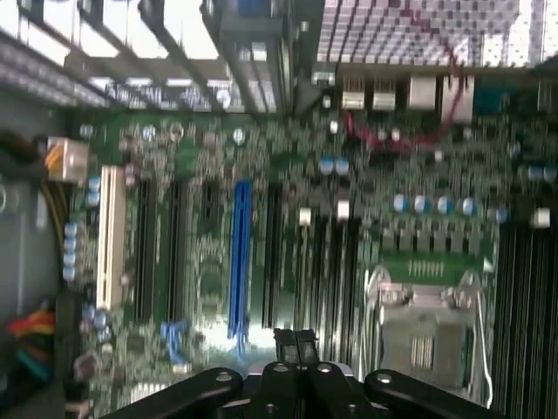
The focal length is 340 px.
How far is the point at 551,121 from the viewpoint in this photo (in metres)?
0.210

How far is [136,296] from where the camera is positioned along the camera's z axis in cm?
21.7

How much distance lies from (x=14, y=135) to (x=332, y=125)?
0.175 m

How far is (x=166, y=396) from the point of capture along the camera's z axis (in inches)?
3.47

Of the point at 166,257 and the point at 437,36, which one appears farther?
the point at 166,257

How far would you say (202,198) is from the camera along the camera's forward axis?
0.718 ft

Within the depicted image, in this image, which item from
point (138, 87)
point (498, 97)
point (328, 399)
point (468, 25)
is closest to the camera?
point (328, 399)

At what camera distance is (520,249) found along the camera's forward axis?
0.681 ft

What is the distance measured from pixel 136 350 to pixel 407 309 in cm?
17.5

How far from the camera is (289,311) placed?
21.7cm

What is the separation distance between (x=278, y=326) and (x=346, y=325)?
0.140 feet

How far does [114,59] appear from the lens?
0.473 feet

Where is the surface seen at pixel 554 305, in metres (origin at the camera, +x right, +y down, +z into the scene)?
(0.168, 0.056, 0.207)

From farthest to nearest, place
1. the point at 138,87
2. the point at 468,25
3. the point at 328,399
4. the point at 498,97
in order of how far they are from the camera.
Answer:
the point at 498,97, the point at 138,87, the point at 468,25, the point at 328,399

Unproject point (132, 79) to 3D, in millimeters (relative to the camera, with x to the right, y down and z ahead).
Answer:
(-71, -65, 167)

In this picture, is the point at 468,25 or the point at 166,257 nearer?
the point at 468,25

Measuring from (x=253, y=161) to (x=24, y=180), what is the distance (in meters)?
0.124

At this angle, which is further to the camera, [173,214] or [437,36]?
[173,214]

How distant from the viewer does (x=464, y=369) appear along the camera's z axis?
0.211 meters

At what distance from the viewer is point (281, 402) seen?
0.086 meters

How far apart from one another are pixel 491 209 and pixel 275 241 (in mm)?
136

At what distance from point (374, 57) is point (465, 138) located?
8.5 centimetres

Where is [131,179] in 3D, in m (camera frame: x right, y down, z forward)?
(-0.090, -0.021, 0.210)
